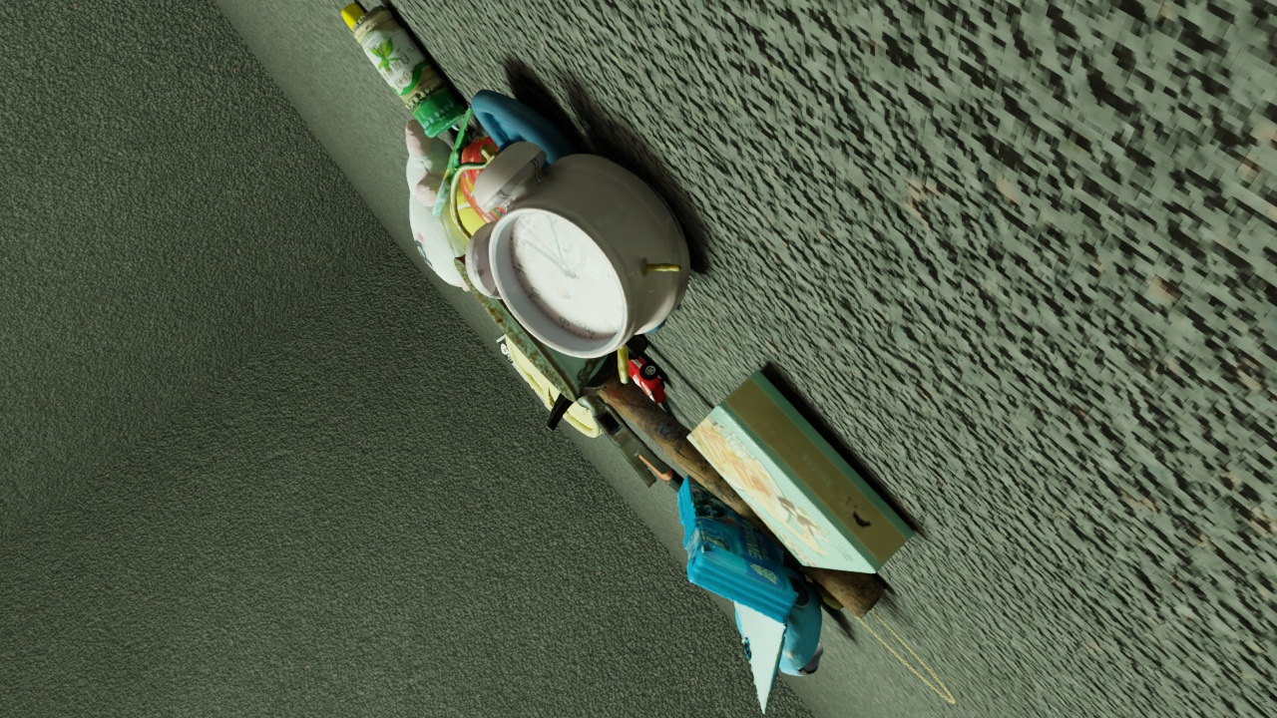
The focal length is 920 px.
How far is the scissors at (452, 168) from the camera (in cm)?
80.8
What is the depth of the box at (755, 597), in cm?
86.5
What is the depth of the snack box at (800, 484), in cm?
66.0
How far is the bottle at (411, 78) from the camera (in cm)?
77.6
